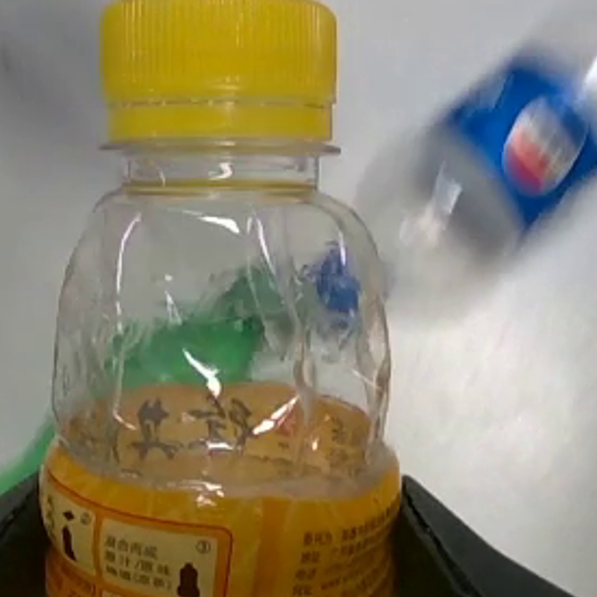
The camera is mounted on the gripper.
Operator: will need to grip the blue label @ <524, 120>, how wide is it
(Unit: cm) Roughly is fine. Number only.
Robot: 4
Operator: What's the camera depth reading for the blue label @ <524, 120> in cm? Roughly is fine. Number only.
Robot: 30
